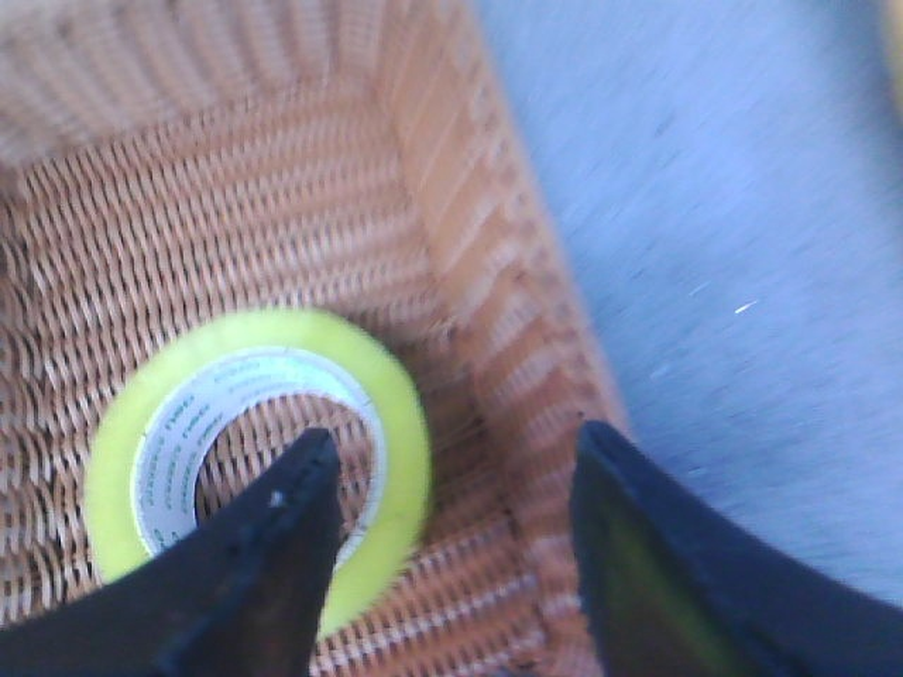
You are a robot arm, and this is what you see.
**If someone crossed the tape located at 249,358 over to the gripper's opposite side, would it move left or right as seen by the camera?**
Right.

**With respect to the tape located at 249,358, does a leftward slide of the gripper in the camera image move it toward it or away from it?**
Toward it.

